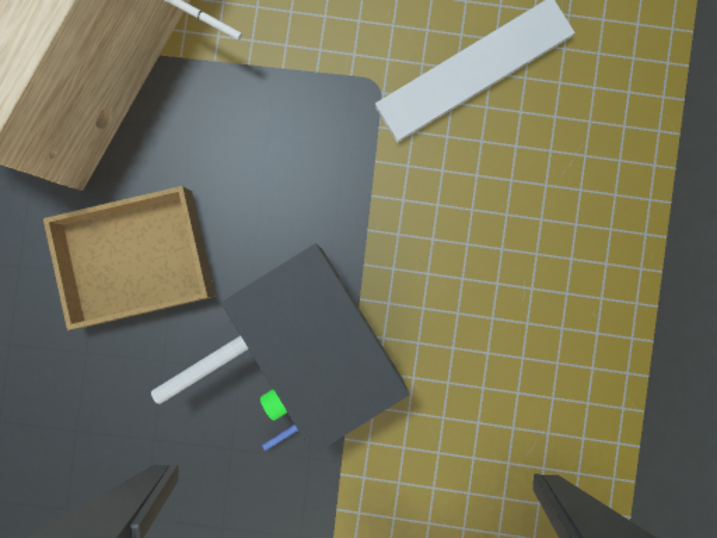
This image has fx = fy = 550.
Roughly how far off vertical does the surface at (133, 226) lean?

90°

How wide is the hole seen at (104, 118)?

0.7 in

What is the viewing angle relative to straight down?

2°

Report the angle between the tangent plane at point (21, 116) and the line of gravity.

0°

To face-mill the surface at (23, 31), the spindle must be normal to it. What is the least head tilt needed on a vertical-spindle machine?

0°

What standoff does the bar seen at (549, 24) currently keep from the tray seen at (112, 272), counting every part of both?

5.8 in

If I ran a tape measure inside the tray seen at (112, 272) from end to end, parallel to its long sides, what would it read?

3.6 in

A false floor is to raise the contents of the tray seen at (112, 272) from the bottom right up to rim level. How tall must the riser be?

0.7 in

